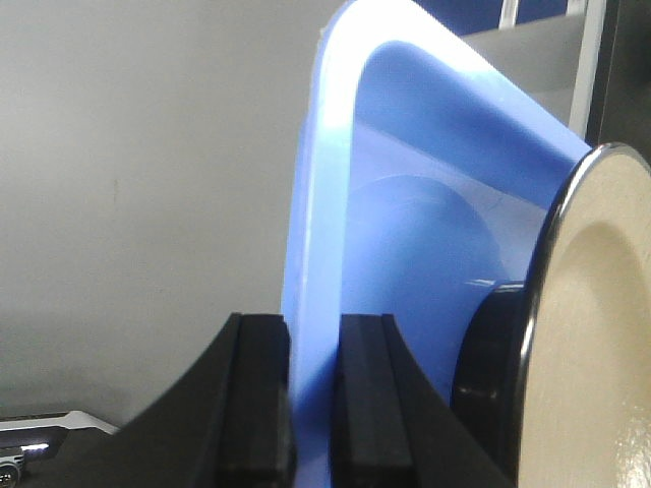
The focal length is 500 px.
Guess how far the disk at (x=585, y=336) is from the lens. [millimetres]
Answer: 234 mm
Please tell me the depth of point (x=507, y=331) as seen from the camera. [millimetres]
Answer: 224 mm
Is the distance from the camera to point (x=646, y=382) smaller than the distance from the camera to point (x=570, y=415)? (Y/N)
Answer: N
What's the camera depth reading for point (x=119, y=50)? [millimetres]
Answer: 1044 mm
